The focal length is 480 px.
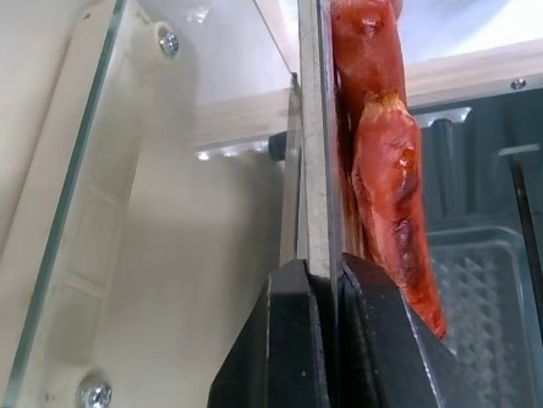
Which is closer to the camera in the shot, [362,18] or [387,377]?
[387,377]

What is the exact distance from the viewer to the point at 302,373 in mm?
61

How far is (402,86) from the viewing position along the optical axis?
121 millimetres

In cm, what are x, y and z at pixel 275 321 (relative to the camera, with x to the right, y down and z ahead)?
(0.1, 1.7, 6.9)

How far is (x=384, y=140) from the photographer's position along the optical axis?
113mm

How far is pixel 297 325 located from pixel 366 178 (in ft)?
0.18

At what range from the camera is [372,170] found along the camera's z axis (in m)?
0.11

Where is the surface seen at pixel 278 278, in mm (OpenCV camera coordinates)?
(1, 13, 81)

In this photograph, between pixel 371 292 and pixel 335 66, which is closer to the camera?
pixel 371 292

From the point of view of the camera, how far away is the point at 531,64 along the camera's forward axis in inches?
9.36

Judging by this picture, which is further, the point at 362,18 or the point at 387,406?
the point at 362,18

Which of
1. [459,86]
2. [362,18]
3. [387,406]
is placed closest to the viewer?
[387,406]

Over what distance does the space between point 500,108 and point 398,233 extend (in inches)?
7.05

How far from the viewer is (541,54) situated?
0.24 metres

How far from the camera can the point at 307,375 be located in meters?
0.06

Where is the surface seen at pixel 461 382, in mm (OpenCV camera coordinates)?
(25, 24, 62)

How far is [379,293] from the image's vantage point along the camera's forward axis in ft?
0.24

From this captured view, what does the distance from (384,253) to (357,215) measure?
0.01m

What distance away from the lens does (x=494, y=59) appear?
9.52 inches

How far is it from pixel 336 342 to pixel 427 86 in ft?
0.68

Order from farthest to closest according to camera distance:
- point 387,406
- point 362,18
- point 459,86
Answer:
point 459,86 → point 362,18 → point 387,406

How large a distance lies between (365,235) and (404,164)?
0.064 feet

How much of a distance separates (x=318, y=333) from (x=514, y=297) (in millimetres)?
319
